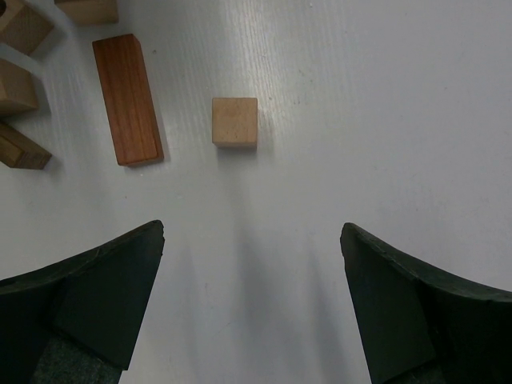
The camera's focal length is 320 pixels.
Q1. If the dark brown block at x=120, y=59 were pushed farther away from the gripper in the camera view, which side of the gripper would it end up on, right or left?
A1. Left.

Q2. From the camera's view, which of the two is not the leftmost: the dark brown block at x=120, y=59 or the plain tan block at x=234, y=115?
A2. The plain tan block.

